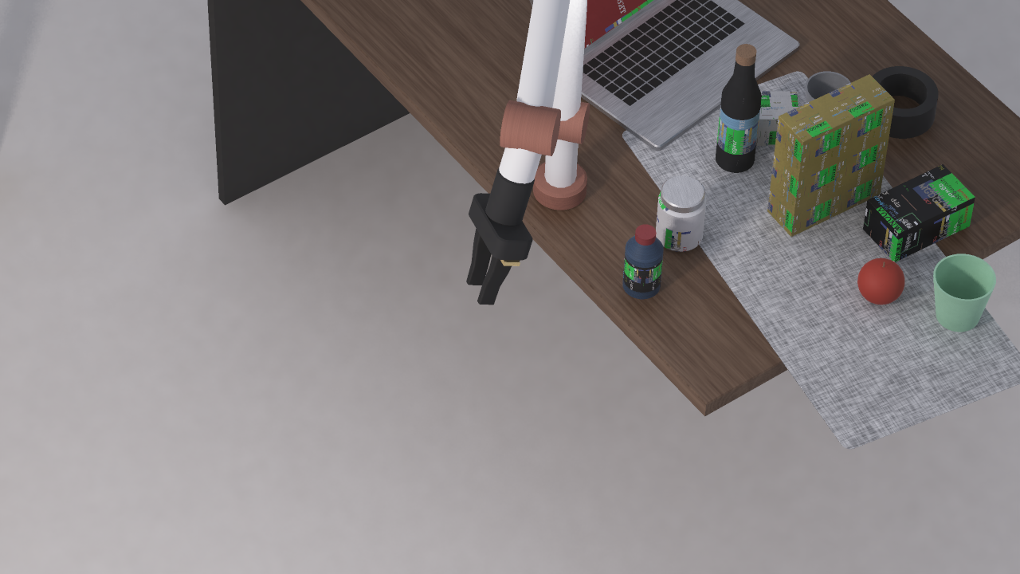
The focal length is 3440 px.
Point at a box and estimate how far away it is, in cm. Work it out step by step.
Pixel: (829, 155)
Edges: (771, 183), (890, 126)
Size in pixels = √((890 − 771)² + (183 − 126)²) = 132 px
Real size ≈ 19.6 cm
Distance = focal length × real size / size in pixels = 3440 × 19.6 / 132 = 510.8 cm
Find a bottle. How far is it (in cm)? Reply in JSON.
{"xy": [643, 263], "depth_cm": 500.6}
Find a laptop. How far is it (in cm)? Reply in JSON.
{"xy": [670, 60], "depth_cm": 537.5}
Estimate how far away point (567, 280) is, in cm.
606.5
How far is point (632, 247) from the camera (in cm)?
500.8
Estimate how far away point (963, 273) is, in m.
5.044
